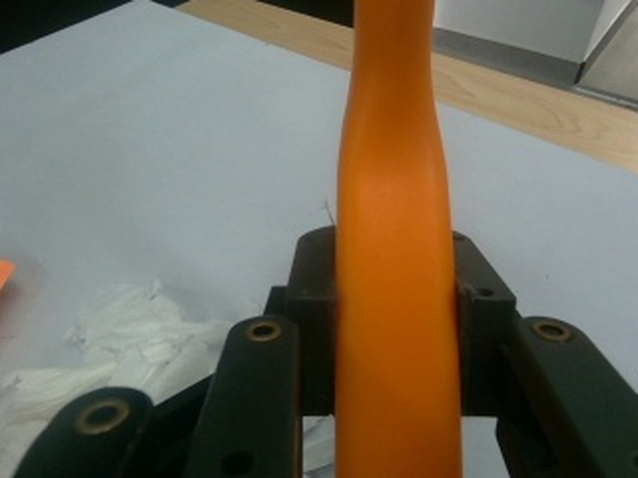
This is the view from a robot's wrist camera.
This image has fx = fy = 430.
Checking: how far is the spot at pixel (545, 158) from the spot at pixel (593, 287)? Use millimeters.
Straight line: 95 mm.
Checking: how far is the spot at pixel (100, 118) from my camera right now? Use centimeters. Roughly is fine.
Its depth is about 32 cm.
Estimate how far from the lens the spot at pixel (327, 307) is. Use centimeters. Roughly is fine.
Approximately 8 cm.
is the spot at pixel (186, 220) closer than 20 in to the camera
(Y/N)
Y
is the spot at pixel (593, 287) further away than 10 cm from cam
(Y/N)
Y
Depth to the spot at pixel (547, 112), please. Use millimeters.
Looks like 317 mm.
